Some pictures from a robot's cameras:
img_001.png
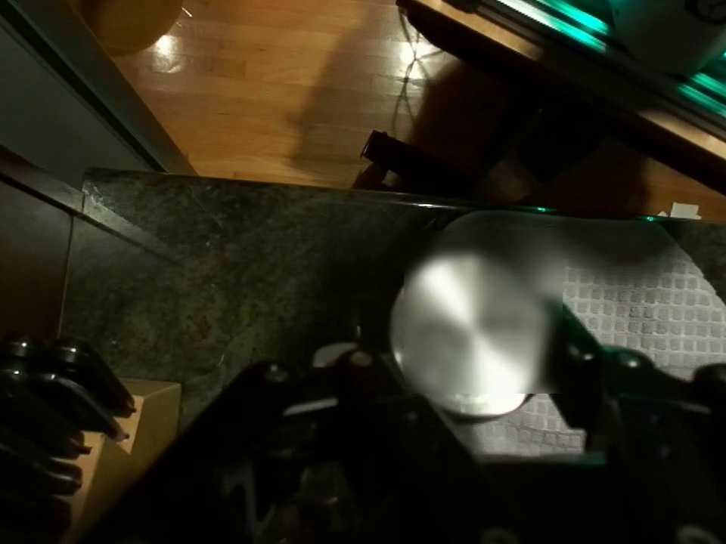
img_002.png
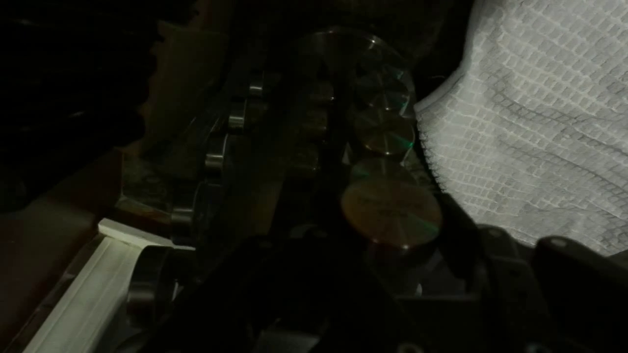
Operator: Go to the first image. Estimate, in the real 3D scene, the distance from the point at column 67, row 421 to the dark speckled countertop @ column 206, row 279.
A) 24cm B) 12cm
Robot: A
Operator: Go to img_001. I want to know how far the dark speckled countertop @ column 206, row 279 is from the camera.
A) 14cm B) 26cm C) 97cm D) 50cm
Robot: D
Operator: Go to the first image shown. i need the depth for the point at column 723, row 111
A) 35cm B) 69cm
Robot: B
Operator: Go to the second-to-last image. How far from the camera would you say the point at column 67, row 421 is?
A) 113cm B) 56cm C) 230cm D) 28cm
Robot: D
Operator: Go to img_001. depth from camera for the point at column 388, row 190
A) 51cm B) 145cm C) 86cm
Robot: B
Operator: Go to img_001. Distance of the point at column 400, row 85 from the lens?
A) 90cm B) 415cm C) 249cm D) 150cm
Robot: D
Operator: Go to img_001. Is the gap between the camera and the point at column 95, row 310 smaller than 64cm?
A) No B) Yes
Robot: B
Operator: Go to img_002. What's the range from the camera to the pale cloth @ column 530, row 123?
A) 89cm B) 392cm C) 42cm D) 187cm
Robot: C
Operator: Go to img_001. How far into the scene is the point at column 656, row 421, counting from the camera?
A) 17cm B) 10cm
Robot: B
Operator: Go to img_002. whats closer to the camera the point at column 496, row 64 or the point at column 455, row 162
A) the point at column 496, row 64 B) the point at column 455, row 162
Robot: A
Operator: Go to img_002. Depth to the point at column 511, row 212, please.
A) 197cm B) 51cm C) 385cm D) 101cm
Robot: B
